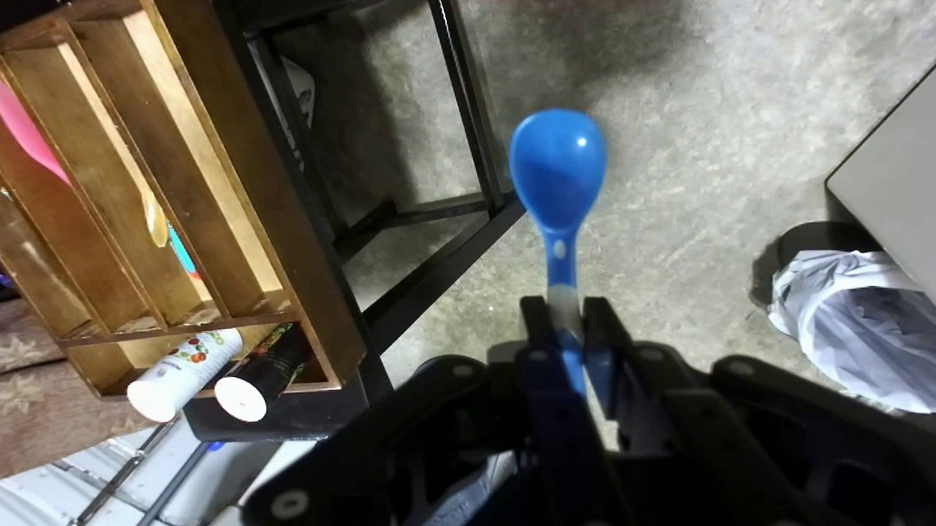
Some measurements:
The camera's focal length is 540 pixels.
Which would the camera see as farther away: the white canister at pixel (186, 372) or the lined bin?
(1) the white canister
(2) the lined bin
(2) the lined bin
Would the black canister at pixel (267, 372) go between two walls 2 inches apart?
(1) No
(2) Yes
(2) Yes
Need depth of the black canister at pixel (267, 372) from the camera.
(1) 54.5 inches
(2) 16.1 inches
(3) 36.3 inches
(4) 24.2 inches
(2) 16.1 inches
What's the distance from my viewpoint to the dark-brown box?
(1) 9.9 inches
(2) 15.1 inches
(2) 15.1 inches
